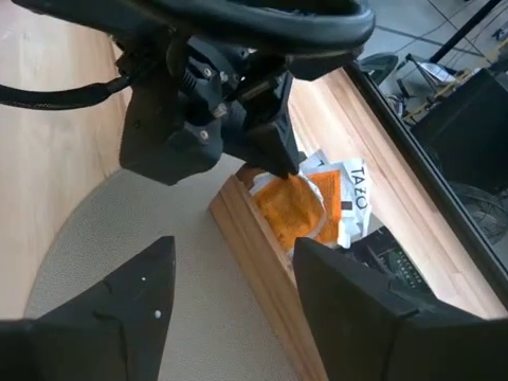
Horizontal direction the orange packet located at 292,209 must be moved in the image to align with the gripper: left.
Relative to the orange packet located at 292,209, the white packet located at 348,196 is, in the camera's directions, 4.4 centimeters to the right, 1.0 centimeters up and 0.4 centimeters forward.
